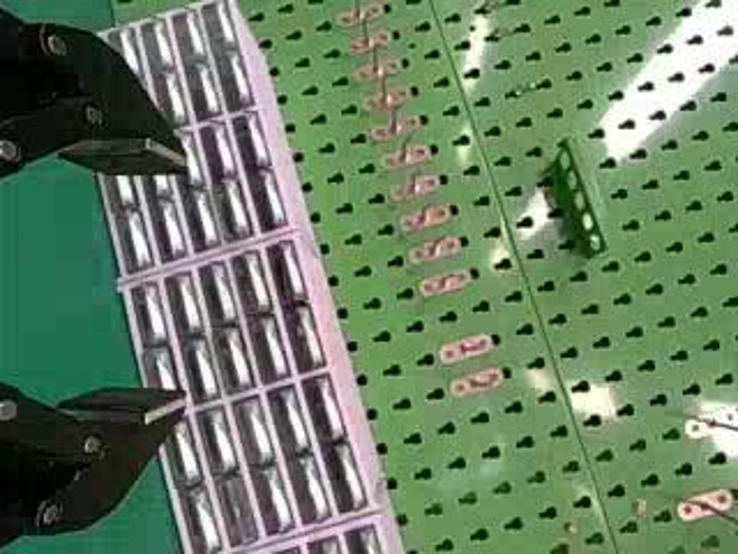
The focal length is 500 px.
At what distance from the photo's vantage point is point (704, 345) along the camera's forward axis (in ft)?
2.221

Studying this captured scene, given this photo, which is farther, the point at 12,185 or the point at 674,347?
the point at 674,347

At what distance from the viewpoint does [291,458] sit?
0.559 metres

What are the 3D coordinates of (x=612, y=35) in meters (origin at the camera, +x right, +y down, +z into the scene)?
(0.382, -0.379, 0.756)

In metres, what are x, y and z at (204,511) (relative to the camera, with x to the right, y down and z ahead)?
(-0.181, 0.258, 0.555)

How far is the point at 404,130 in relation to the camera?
76.4 cm

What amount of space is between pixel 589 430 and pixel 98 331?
0.630 m

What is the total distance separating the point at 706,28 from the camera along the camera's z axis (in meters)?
0.743

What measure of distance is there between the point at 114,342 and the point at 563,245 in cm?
60.1

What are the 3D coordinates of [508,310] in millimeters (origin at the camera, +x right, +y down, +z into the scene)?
(203, 48, 710)

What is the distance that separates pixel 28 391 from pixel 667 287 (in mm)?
766

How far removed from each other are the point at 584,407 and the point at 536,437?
81mm

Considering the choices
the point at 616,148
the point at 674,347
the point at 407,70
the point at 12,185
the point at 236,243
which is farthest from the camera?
the point at 407,70

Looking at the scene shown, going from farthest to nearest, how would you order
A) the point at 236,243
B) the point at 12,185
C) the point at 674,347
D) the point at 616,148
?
the point at 616,148, the point at 674,347, the point at 236,243, the point at 12,185

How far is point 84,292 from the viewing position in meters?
0.540

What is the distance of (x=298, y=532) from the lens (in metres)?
0.548

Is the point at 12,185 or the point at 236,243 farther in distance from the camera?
the point at 236,243

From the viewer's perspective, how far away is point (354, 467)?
0.555 m

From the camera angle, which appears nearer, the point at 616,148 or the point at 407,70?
the point at 616,148

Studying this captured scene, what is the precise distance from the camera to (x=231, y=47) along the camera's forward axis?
0.631 meters

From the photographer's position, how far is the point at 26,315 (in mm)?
449

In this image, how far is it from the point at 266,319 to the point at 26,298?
0.226 m

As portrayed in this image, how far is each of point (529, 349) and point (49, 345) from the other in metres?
0.571
